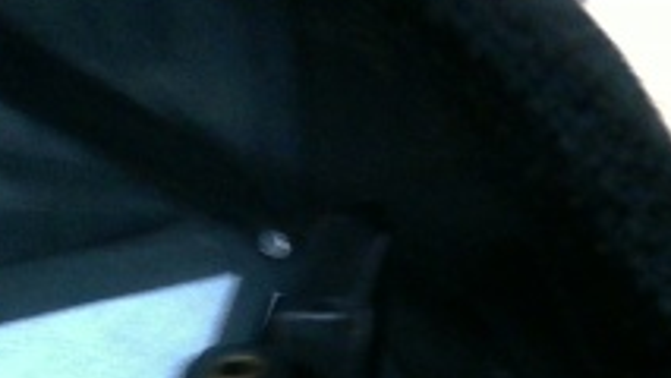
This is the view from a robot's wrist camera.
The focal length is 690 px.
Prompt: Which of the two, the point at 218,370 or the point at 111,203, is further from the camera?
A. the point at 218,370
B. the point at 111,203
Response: B

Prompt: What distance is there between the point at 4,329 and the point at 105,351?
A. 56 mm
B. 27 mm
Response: B

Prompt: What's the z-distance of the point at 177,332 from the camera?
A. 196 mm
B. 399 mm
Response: A

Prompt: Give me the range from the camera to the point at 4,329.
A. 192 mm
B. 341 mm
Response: A

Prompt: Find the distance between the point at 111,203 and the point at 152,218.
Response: 12 mm

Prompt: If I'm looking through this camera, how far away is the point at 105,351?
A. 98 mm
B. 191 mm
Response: B

